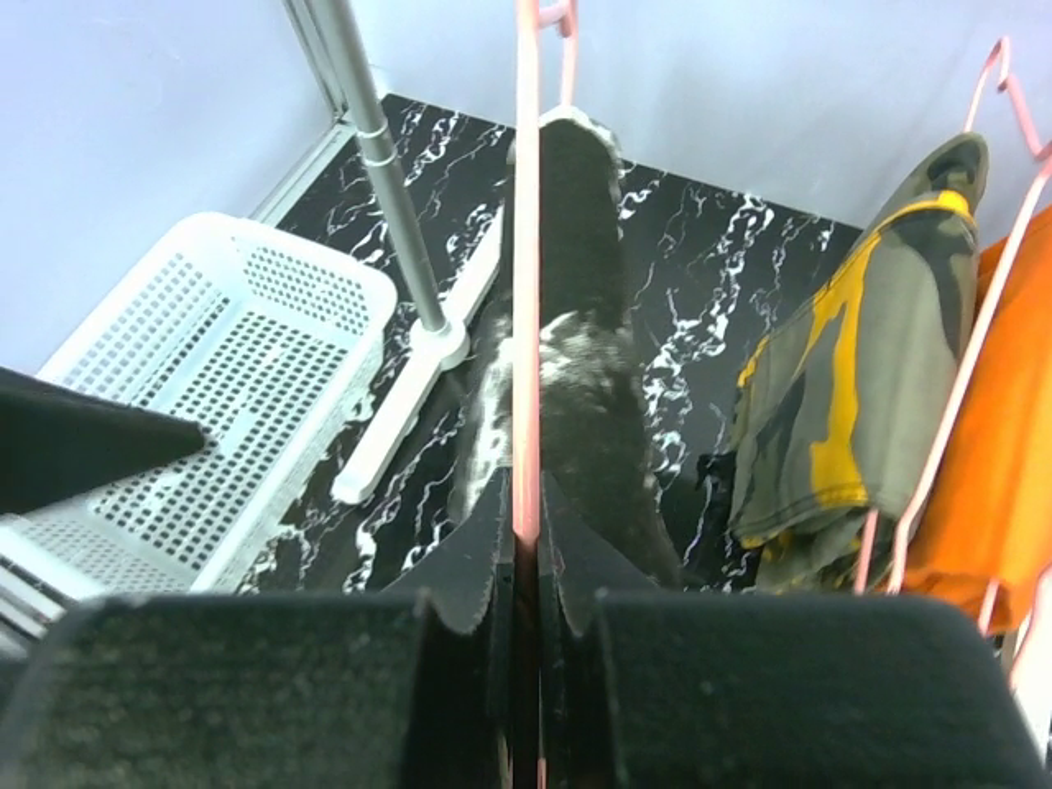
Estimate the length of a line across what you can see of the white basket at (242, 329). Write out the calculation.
Real size ~ 25.2 cm
Opposite edges: (74, 334), (302, 487)
Size in pixels = sqrt((302 - 74)**2 + (487 - 334)**2) = 275 px
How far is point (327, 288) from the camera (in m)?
0.630
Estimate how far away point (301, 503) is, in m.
0.605
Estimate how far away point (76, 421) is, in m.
0.208
